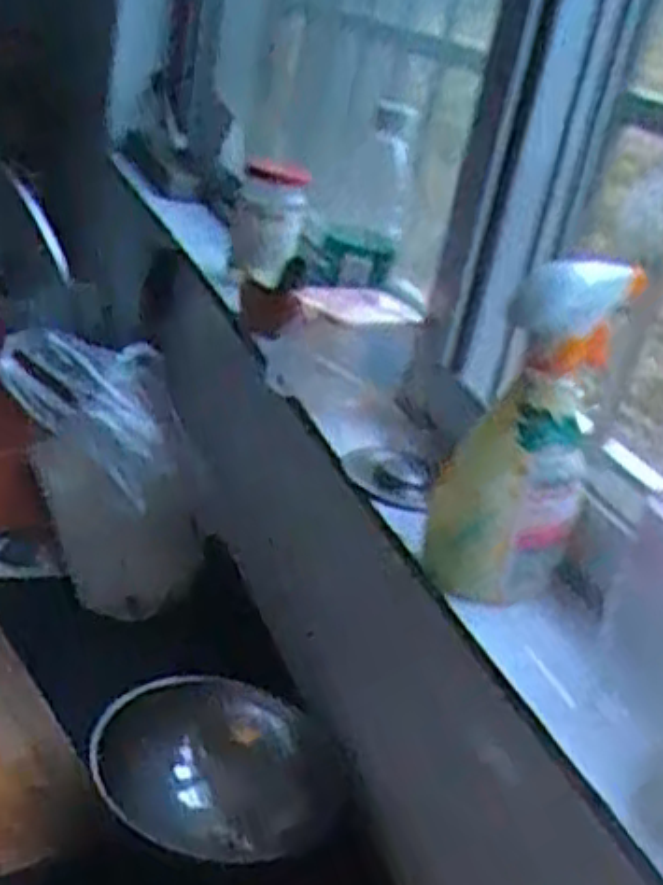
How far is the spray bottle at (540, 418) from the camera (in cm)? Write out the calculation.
Opposite edges: (603, 260), (466, 601)
Actual size ≈ 21.0 cm
Apparent size = √((603 - 466)² + (601 - 260)²) = 367 px
Focal length ≈ 1060 px
Depth = focal length × actual size / apparent size = 1060 × 21.0 / 367 = 60.7 cm
